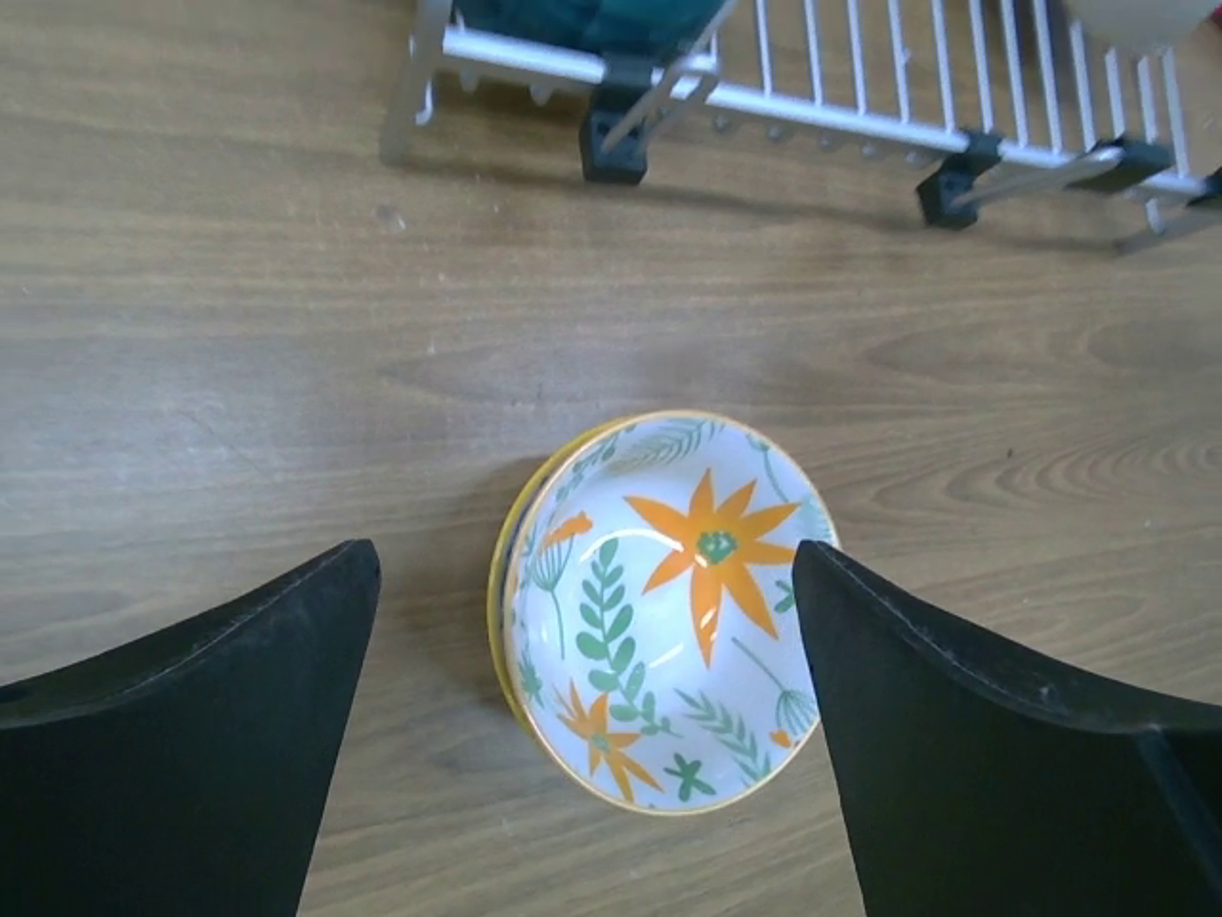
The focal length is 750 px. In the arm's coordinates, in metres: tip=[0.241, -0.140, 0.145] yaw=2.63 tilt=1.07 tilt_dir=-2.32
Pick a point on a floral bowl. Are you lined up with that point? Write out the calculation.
Floral bowl: pixel (652, 660)
Spot straight below the gripper: (500, 566)
Offset right in the picture ≈ 0.066 m
Offset up in the picture ≈ -0.033 m
Picture right, in the arm's axes = (cos(yaw), sin(yaw)) = (cos(2.63), sin(2.63)) = (-0.872, 0.490)
Picture up, in the arm's axes = (-sin(yaw), cos(yaw)) = (-0.490, -0.872)
Move = offset right × picture right + offset up × picture up = 0.066 × (-0.872, 0.490) + (-0.033) × (-0.490, -0.872) = (-0.041, 0.061) m
Target = tip + move = (0.241, -0.140) + (-0.041, 0.061) = (0.200, -0.079) m
Length of the move = √((-0.041)² + 0.061²) = 0.073 m
Lined up (within 0.02 m)? 0.073 ≥ 0.02, so no
